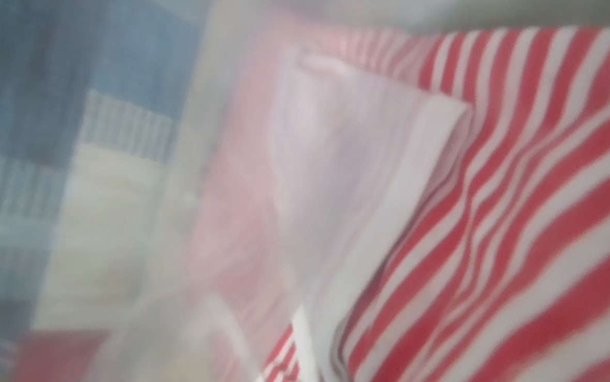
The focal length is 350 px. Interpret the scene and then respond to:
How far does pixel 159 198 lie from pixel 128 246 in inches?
3.23

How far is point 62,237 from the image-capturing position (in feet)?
1.81

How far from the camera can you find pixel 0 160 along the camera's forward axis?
0.51 m

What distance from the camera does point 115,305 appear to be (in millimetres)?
591

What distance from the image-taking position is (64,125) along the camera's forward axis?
0.54m

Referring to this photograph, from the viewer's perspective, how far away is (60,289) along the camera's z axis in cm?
55.7

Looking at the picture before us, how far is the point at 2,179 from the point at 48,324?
7.58 inches

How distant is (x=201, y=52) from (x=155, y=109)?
120 millimetres

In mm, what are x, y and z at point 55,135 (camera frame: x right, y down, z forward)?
(-322, -65, 537)

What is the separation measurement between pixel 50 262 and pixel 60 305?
0.199 ft

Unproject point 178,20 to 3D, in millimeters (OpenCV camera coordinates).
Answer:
(-184, -239, 594)

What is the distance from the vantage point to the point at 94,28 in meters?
0.55

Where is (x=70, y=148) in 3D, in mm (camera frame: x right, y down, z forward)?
(-310, -50, 547)

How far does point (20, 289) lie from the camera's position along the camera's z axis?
0.54 metres

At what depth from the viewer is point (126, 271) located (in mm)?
593

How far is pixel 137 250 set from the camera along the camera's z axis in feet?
1.97

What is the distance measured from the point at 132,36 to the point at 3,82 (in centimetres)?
15.8
